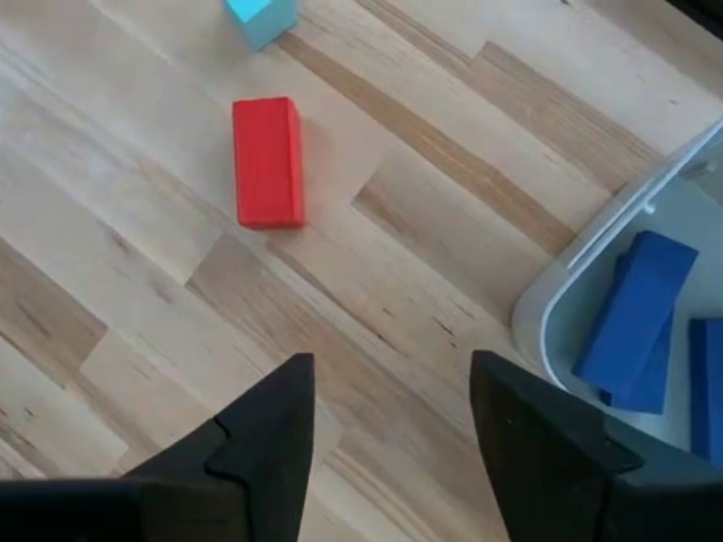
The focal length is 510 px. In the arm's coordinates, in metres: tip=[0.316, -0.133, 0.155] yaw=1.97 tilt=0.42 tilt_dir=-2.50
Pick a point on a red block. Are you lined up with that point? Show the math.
Red block: pixel (265, 118)
Spot straight below the gripper: (403, 333)
Error right in the picture ≈ -0.066 m
Error up in the picture ≈ 0.106 m
Picture right, in the arm's axes = (cos(yaw), sin(yaw)) = (cos(1.97), sin(1.97)) = (-0.389, 0.921)
Picture up, in the arm's axes = (-sin(yaw), cos(yaw)) = (-0.921, -0.389)
Move = error right × picture right + error up × picture up = -0.066 × (-0.389, 0.921) + 0.106 × (-0.921, -0.389) = (-0.072, -0.102) m
Target = tip + move = (0.316, -0.133) + (-0.072, -0.102) = (0.244, -0.235) m
Distance to move = √((-0.072)² + (-0.102)²) = 0.125 m
Lined up (within 0.02 m)? 0.125 ≥ 0.02, so no
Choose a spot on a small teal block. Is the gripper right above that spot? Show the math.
Small teal block: pixel (262, 32)
Spot straight below the gripper: (403, 333)
Error right in the picture ≈ -0.072 m
Error up in the picture ≈ 0.158 m
Picture right, in the arm's axes = (cos(yaw), sin(yaw)) = (cos(1.97), sin(1.97)) = (-0.389, 0.921)
Picture up, in the arm's axes = (-sin(yaw), cos(yaw)) = (-0.921, -0.389)
Move = error right × picture right + error up × picture up = -0.072 × (-0.389, 0.921) + 0.158 × (-0.921, -0.389) = (-0.118, -0.128) m
Target = tip + move = (0.316, -0.133) + (-0.118, -0.128) = (0.198, -0.261) m
Distance to move = √((-0.118)² + (-0.128)²) = 0.174 m
Lined up (within 0.02 m)? 0.174 ≥ 0.02, so no
